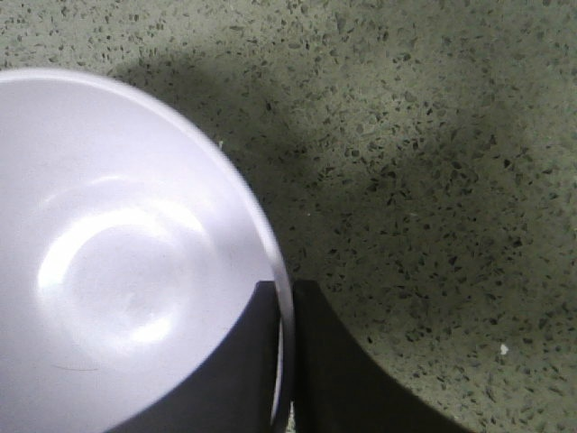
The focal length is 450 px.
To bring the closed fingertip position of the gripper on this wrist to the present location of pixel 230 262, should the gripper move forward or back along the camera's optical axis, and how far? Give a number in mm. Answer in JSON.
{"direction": "forward", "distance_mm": 28}

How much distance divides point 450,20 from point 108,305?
15.9 centimetres

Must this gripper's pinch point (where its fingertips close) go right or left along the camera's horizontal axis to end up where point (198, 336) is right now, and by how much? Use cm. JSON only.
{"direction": "left", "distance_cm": 3.0}

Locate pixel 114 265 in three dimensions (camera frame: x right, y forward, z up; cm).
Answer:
(-6.2, 16.3, -2.2)

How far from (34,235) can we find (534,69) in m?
0.183

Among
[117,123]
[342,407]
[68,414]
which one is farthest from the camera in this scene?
[68,414]

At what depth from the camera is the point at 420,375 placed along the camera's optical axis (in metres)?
0.156

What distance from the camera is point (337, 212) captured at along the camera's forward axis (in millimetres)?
163

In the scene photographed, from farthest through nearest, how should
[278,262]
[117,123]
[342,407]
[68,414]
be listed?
[68,414] → [117,123] → [278,262] → [342,407]

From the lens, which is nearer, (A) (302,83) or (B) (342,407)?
(B) (342,407)

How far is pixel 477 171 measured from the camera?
15.5cm

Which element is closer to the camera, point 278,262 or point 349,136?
point 278,262

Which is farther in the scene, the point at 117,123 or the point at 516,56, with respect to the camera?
the point at 516,56

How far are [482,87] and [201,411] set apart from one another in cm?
14.1

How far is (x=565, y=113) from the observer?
5.94 inches

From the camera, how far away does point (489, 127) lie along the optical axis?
15.5 cm

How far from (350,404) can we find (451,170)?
111 mm

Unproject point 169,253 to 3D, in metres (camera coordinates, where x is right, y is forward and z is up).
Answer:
(-0.042, 0.160, -0.018)

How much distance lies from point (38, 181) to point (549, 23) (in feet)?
0.594

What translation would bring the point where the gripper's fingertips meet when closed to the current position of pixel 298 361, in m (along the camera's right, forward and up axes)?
(0.003, -0.024, -0.004)

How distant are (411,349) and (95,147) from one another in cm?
12.5

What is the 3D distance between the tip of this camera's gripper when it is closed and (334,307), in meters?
0.045

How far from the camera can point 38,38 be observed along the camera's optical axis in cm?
19.1

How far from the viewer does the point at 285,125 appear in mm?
168

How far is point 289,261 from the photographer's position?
166 mm

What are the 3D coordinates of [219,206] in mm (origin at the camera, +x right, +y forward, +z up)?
(-21, 142, -1)

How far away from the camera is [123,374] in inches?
6.26
